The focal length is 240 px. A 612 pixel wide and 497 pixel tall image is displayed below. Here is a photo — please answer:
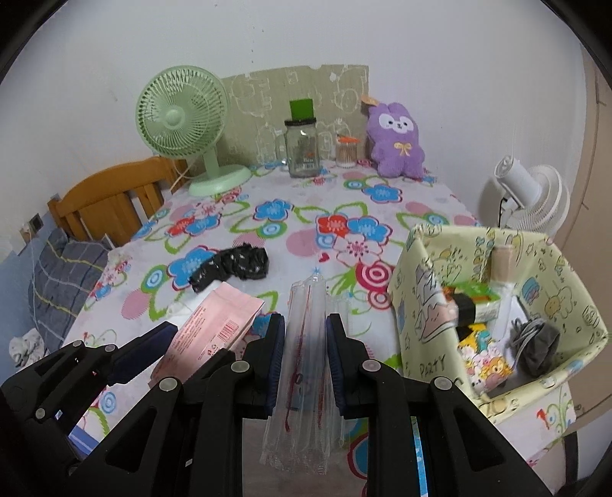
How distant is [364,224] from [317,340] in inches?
11.24

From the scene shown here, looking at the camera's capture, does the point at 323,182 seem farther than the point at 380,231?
Yes

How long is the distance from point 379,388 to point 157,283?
1.109ft

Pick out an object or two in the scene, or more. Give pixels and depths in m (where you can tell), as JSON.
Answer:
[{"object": "clear plastic sleeve", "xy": [306, 367]}, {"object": "yellow-green cartoon-print fabric bin", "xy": [425, 291], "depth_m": 0.141}]

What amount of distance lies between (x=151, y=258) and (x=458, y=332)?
44.6 cm

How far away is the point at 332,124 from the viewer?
564 millimetres

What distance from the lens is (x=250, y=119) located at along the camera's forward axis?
558mm

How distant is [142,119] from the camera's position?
1.142 ft

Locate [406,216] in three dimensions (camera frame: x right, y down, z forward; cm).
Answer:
(17.5, -7.8, 37.3)

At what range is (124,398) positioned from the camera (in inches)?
6.63

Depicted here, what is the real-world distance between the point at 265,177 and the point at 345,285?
1.327 feet

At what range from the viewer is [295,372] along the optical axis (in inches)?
4.13

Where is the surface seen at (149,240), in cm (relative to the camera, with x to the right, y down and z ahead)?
(-30.7, -4.3, 39.4)

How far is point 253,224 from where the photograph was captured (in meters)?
0.39

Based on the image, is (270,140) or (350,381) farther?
(270,140)

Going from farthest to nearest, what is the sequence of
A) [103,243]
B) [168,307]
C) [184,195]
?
[103,243], [184,195], [168,307]

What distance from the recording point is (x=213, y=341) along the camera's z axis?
0.13 m

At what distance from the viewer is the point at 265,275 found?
11.39 inches
